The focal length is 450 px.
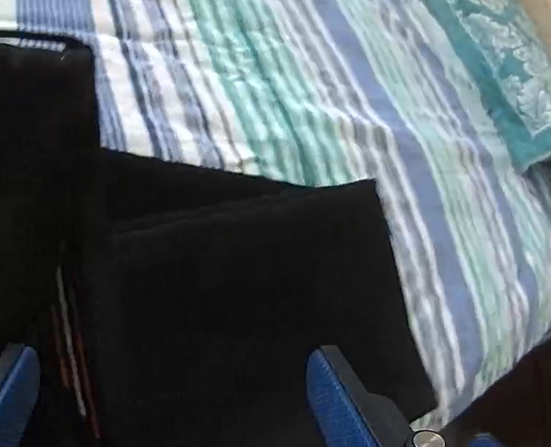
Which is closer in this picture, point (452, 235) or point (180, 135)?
point (180, 135)

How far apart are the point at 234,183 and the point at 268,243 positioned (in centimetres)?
4.2

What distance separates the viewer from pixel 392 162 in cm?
41.0

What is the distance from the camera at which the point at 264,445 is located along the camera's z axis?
21.5 centimetres

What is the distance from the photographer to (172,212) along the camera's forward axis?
0.225m

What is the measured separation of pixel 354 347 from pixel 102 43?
25.4 centimetres

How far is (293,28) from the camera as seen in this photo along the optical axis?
0.413 meters

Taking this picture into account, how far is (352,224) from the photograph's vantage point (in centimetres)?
29.6

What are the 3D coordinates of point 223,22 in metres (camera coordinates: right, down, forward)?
(-0.036, -0.167, 0.346)

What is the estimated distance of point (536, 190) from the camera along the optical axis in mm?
669

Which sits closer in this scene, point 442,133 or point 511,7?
point 442,133

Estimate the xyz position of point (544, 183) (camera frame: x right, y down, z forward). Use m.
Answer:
(0.494, -0.072, 0.704)

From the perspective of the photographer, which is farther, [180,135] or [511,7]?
[511,7]

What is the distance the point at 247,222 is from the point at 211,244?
2.5cm

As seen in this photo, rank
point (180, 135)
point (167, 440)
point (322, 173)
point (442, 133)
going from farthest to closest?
point (442, 133) → point (322, 173) → point (180, 135) → point (167, 440)

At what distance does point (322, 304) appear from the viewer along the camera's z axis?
27.0cm

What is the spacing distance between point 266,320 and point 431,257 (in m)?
0.214

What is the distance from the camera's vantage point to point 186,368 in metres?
0.204

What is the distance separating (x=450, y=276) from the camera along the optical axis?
0.402 metres

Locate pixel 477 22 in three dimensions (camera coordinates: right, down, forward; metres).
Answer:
(0.380, -0.351, 0.692)

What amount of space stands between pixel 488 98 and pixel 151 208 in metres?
0.660

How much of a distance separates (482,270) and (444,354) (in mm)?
139

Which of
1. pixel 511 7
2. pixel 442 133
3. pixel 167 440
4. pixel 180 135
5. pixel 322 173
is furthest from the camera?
pixel 511 7
